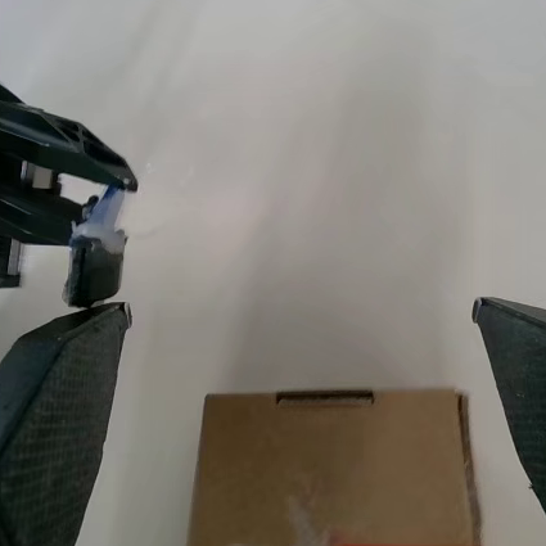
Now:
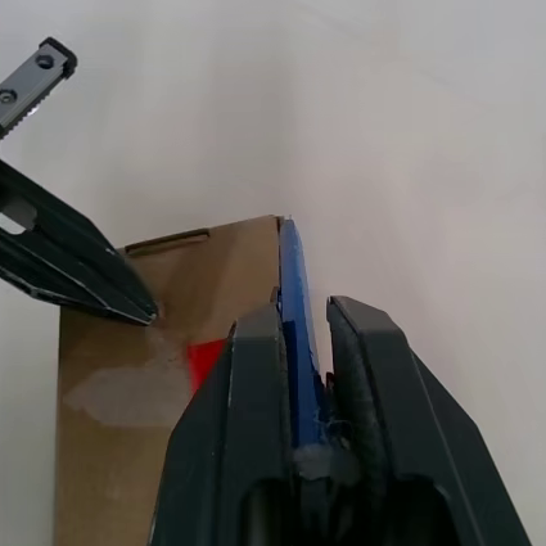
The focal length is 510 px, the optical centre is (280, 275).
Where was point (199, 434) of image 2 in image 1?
on the gripper
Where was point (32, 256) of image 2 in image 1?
moved
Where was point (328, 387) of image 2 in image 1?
on the gripper
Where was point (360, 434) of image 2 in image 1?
on the gripper
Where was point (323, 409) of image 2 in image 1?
on the gripper
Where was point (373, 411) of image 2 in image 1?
on the gripper
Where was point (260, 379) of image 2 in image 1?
on the gripper
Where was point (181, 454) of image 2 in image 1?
on the gripper
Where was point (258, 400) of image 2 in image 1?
on the gripper
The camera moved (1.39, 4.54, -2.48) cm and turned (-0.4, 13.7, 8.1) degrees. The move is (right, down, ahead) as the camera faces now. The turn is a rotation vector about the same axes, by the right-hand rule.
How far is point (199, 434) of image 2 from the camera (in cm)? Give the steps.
Match in image 1: it moves with the camera, so can't triangulate
Depth by eye ≈ 6.3 cm
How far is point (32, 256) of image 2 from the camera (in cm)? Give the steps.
Match in image 1: it moved, so can't triangulate
Depth by eye ≈ 15.2 cm
